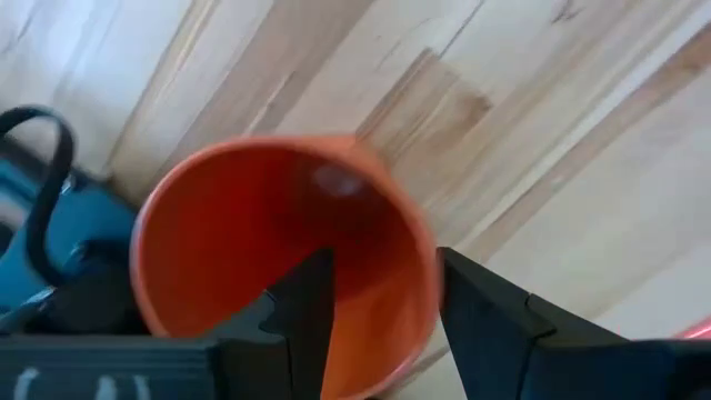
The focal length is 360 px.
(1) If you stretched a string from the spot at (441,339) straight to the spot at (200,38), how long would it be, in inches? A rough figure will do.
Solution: 9 inches
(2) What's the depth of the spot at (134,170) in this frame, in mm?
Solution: 201 millimetres
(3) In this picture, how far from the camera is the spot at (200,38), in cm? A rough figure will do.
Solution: 18 centimetres
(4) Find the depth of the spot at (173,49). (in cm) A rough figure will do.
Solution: 18 centimetres
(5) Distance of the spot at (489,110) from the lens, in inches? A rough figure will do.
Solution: 7 inches
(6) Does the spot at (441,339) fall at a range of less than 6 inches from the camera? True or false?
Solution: False
